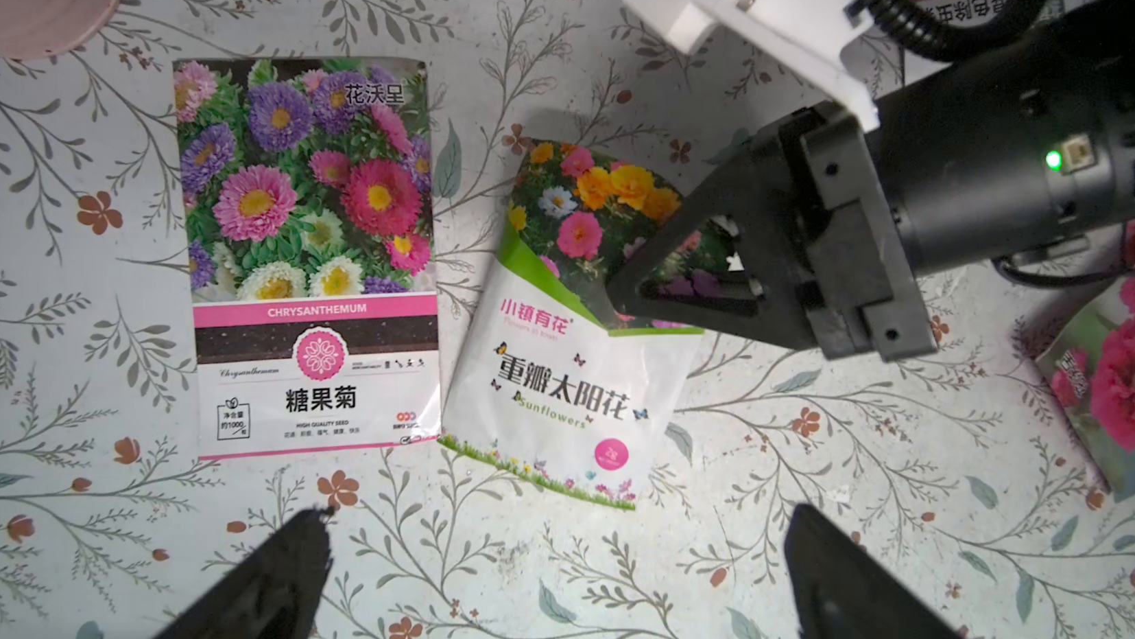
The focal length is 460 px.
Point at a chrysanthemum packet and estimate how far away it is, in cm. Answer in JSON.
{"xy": [302, 138], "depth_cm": 21.8}
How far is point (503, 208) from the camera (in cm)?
23.0
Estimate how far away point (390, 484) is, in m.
0.231
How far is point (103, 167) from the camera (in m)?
0.212
